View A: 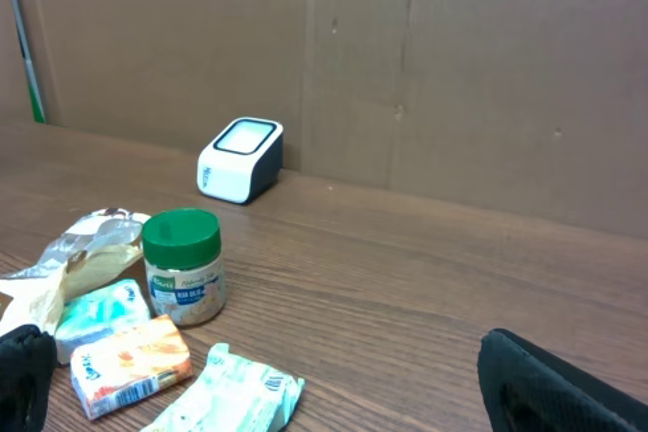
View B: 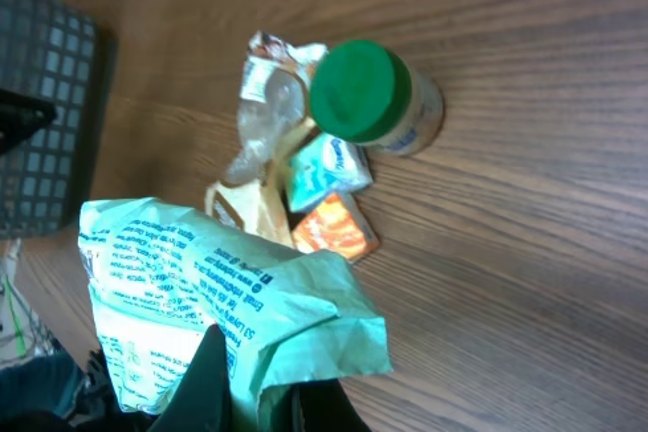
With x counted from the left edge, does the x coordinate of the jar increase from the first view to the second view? Yes.
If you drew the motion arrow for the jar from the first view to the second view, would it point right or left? Right.
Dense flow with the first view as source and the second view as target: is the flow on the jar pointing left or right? Right.
